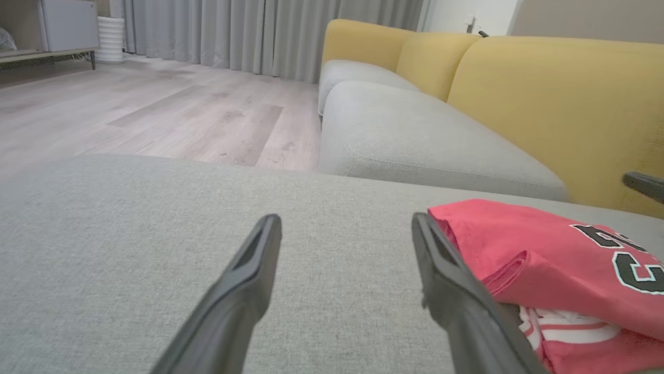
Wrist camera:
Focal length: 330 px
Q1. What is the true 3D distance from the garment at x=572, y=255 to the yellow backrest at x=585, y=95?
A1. about 0.73 metres

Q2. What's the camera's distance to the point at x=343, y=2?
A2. about 3.38 metres

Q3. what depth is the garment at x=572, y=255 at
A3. about 0.27 metres

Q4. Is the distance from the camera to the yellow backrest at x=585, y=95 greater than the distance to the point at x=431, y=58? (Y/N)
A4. N

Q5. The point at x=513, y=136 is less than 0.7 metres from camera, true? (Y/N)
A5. N

